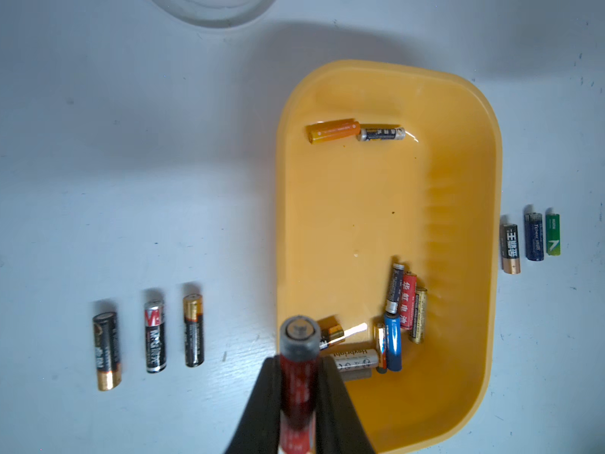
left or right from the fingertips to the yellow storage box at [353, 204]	right
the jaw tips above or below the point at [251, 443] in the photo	above
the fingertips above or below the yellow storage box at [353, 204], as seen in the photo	below
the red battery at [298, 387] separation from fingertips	1.5 cm
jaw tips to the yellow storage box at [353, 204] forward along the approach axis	14.6 cm
